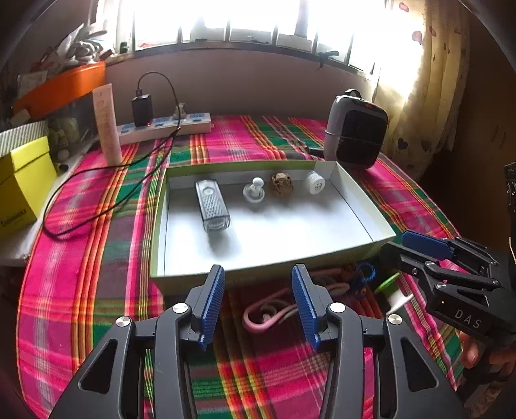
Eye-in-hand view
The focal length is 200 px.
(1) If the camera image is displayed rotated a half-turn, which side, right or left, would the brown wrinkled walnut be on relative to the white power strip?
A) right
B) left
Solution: B
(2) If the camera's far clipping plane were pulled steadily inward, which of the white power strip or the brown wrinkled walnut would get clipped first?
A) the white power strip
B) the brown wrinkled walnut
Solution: A
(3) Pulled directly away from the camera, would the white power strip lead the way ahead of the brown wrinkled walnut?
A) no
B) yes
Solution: B
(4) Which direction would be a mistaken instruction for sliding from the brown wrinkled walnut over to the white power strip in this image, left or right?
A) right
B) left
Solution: A
